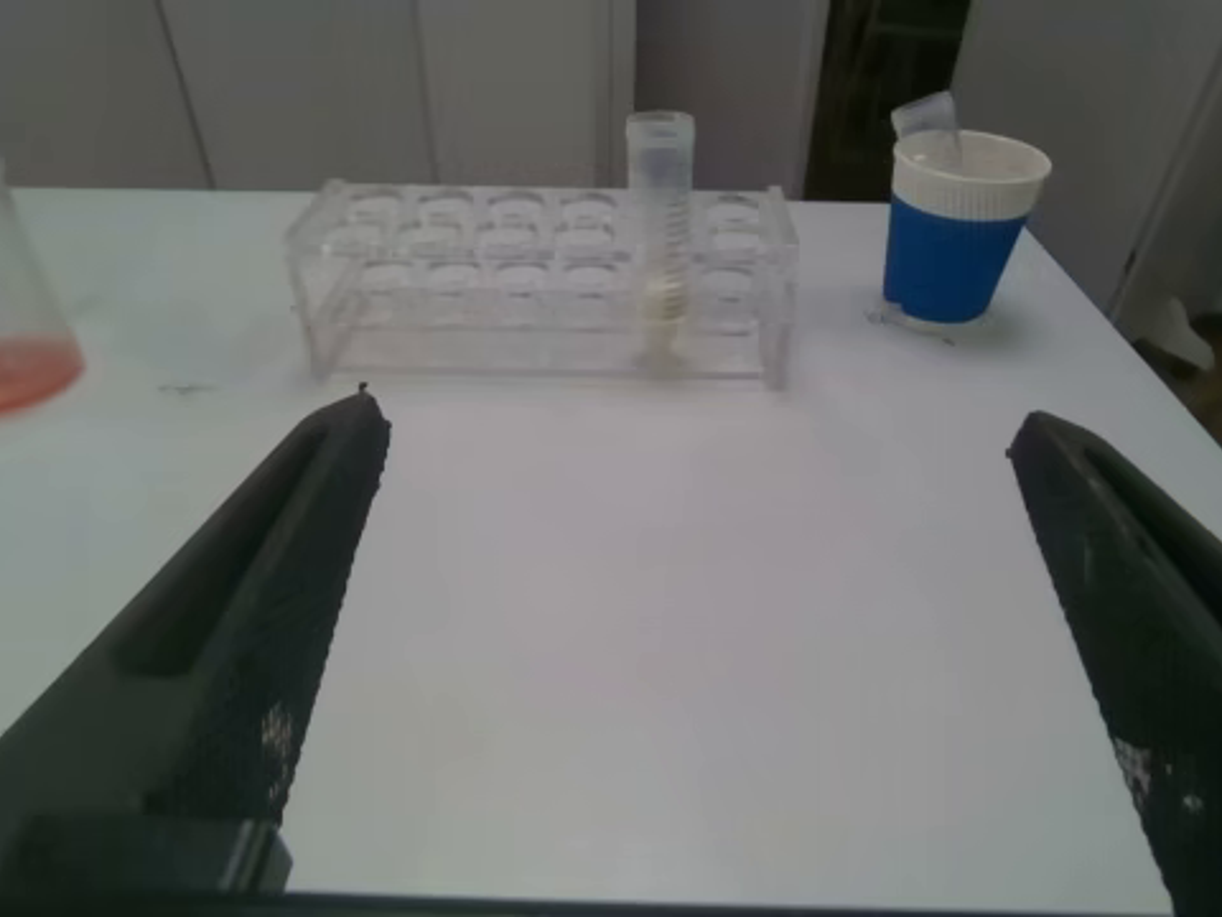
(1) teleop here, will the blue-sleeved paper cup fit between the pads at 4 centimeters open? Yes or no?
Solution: No.
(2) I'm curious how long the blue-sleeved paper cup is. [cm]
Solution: 9.9
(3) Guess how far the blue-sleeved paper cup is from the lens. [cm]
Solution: 40.1
